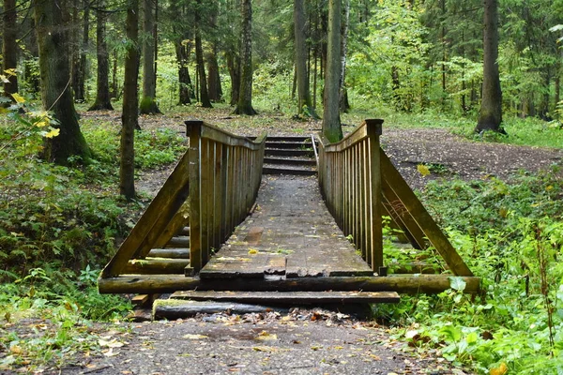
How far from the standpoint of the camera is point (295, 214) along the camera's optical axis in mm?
9523

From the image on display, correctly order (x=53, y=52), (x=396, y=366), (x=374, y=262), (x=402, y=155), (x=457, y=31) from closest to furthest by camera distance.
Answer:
(x=396, y=366) → (x=374, y=262) → (x=53, y=52) → (x=402, y=155) → (x=457, y=31)

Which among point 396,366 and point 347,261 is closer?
point 396,366

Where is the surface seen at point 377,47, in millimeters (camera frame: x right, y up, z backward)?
(6616, 9649, -36031)

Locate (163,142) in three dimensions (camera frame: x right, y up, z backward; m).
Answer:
(-3.79, 1.43, -16.84)

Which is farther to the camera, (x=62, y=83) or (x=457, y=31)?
(x=457, y=31)

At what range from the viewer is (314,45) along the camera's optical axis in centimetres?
2888

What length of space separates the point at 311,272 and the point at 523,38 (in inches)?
789

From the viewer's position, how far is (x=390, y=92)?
37562 millimetres

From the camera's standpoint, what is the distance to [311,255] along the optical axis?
5.68 m

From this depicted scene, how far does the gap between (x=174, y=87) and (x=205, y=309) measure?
34.0 metres

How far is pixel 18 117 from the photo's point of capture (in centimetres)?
444

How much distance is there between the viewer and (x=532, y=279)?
208 inches

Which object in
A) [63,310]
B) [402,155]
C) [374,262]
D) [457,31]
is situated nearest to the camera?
[63,310]

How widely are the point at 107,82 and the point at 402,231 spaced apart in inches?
871

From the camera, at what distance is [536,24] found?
24.0 m

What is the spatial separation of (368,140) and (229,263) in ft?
5.96

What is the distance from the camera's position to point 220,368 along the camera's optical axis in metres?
3.02

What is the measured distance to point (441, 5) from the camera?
1252 inches

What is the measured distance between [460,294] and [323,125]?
1280 centimetres

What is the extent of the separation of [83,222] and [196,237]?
171 inches

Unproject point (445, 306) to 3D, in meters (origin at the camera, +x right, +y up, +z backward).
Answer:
(1.51, -1.09, -4.82)
